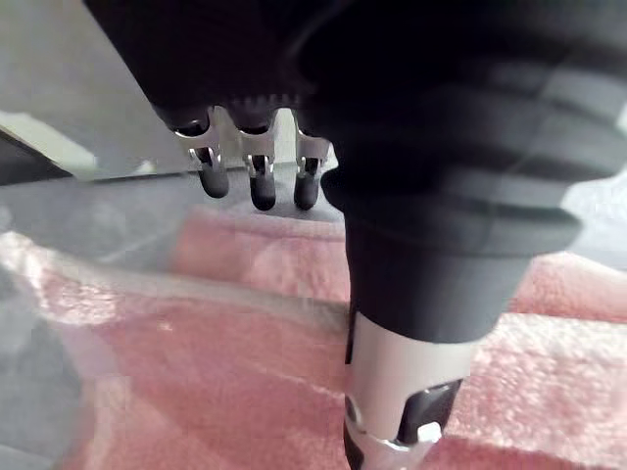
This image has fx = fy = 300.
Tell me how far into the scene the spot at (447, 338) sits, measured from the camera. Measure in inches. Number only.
2.4
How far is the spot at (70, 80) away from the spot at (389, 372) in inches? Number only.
6.5
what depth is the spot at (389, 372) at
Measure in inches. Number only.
2.7
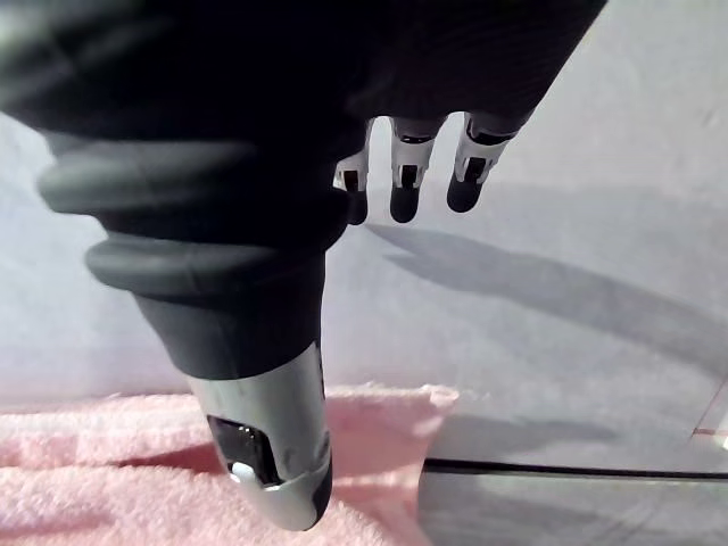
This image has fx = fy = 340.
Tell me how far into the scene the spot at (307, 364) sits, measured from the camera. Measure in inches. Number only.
2.6
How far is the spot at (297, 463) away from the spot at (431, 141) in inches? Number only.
5.1
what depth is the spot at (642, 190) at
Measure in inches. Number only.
8.7
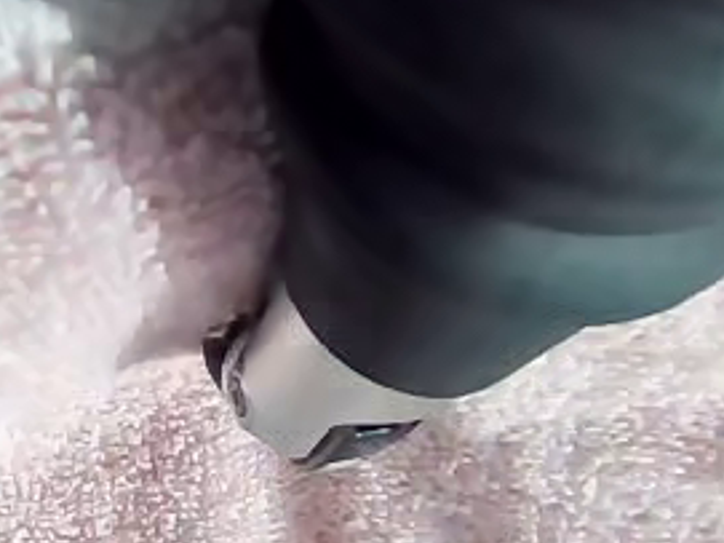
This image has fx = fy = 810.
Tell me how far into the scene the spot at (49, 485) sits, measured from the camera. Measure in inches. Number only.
4.8
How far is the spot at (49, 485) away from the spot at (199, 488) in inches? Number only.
0.9
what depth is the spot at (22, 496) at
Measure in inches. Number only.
4.8
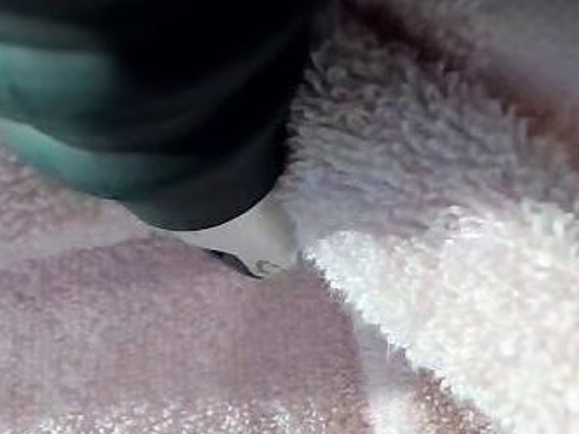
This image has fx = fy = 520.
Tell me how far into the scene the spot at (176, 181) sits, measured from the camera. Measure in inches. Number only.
3.0
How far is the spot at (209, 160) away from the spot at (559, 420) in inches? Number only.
2.8
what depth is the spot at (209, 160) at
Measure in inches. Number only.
3.0
